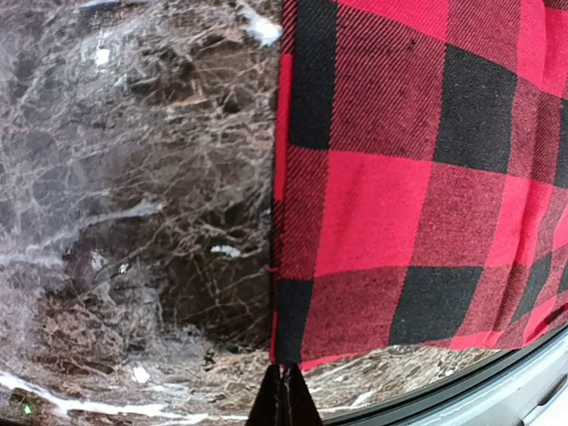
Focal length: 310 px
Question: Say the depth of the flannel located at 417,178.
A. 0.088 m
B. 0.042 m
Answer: A.

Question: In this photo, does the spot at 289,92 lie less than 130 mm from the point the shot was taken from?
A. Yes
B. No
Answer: A.

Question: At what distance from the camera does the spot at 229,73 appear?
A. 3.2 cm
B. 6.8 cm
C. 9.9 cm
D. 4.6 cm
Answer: B.

